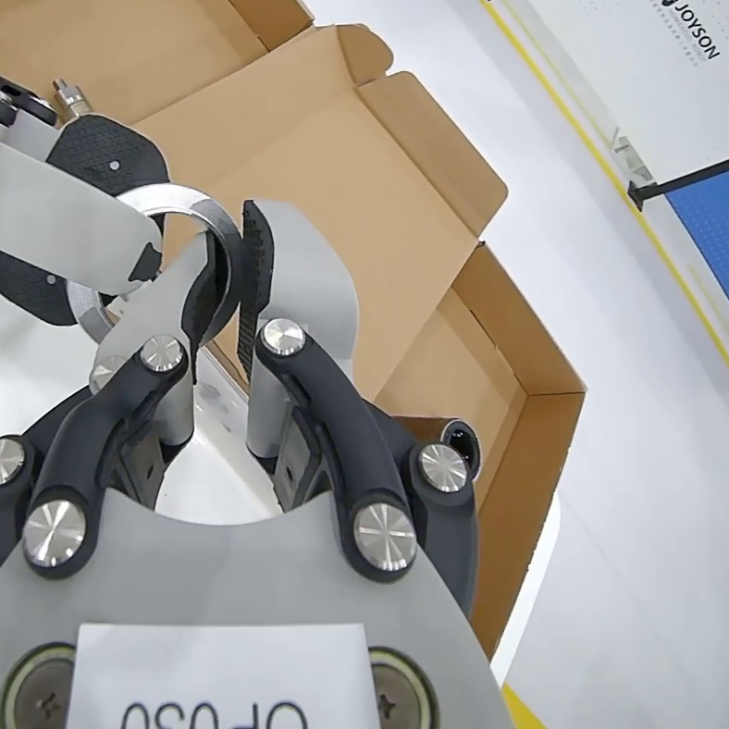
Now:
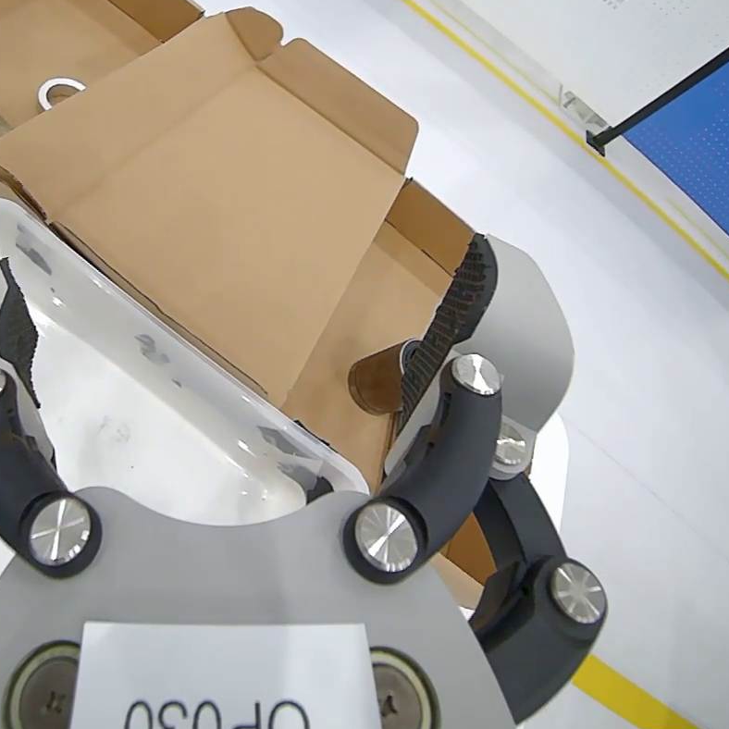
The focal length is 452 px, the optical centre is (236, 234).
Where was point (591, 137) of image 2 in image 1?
[633, 188]
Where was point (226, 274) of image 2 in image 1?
hidden
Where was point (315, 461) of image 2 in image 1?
hidden
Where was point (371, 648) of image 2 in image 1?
on the gripper
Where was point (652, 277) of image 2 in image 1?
[655, 342]
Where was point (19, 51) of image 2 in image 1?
[114, 24]
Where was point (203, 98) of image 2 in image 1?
[297, 119]
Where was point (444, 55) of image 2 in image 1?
[509, 71]
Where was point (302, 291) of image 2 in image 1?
[361, 355]
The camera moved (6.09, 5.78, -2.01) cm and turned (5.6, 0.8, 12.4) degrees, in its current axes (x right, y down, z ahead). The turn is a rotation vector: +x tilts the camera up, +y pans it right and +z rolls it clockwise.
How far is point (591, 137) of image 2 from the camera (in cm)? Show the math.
In image 1: (633, 188)
Lens distortion: too large to triangulate
Depth ~ 243.1 cm
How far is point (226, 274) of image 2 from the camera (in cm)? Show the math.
In image 1: hidden, so can't triangulate
Depth ~ 34.1 cm
